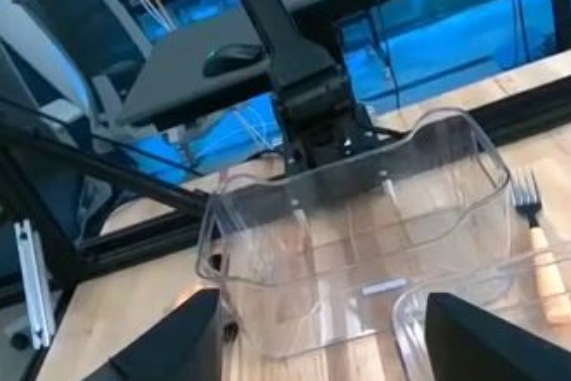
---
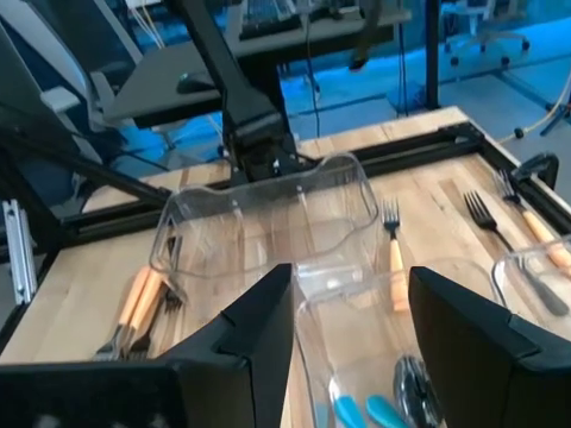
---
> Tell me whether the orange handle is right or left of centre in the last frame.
right
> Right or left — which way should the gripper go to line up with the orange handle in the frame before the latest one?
right
